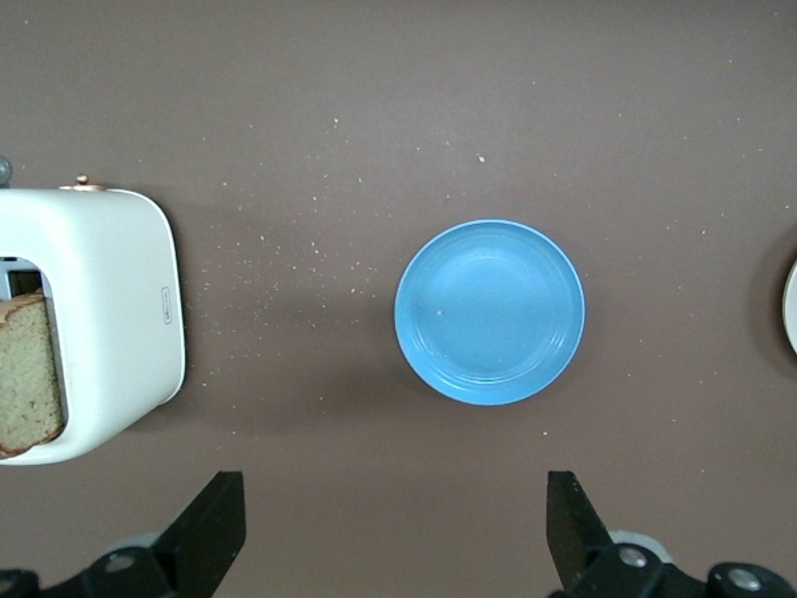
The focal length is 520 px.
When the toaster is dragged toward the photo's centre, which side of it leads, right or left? Right.
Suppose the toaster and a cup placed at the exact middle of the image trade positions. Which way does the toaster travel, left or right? Right.
